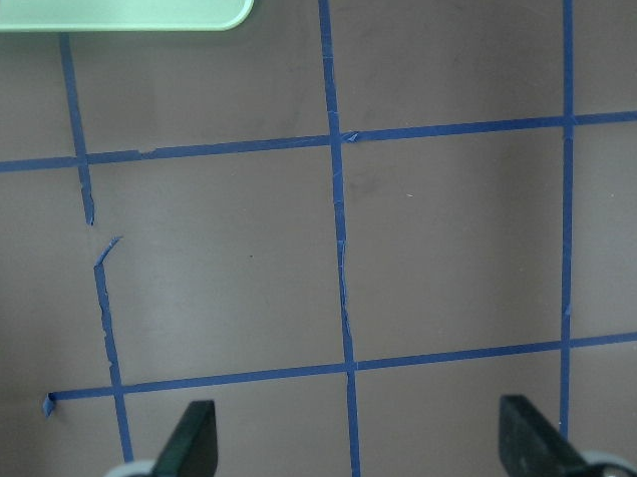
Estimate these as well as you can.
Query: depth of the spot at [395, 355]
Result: 50.0 centimeters.
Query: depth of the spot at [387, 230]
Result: 47.7 centimeters.
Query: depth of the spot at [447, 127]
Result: 46.4 centimeters.
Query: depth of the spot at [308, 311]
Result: 48.5 centimeters.
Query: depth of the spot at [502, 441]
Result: 14.4 centimeters.
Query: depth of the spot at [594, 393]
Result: 52.4 centimeters.
